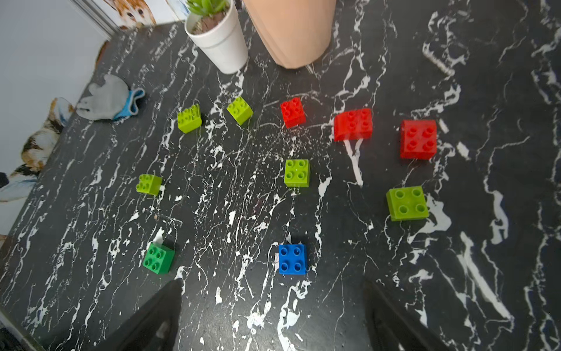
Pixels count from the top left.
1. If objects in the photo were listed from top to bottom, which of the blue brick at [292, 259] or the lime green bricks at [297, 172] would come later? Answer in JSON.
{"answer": "the blue brick"}
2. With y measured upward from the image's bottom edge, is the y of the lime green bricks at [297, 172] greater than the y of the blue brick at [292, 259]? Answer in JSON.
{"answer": "yes"}
